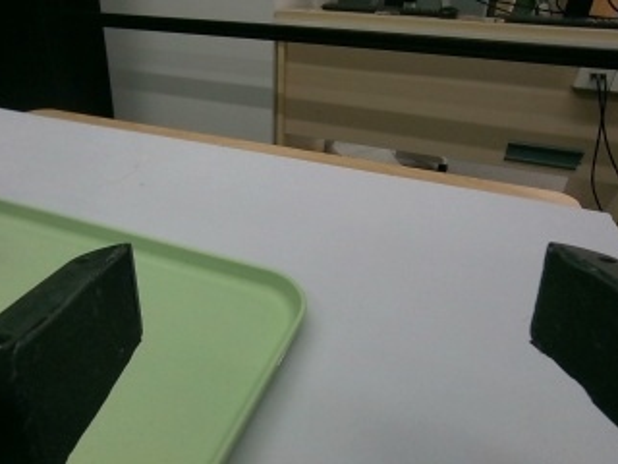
* **camera range to the tray at (x=209, y=290) (cm):** 24.8
* **camera range to the spot at (x=447, y=424) (cm):** 17.8
* **camera distance difference the spot at (x=298, y=93) vs the wooden desk at (x=491, y=87) (cm):** 22.4
* **far object the spot at (x=168, y=165) vs the spot at (x=257, y=335):** spot at (x=168, y=165)
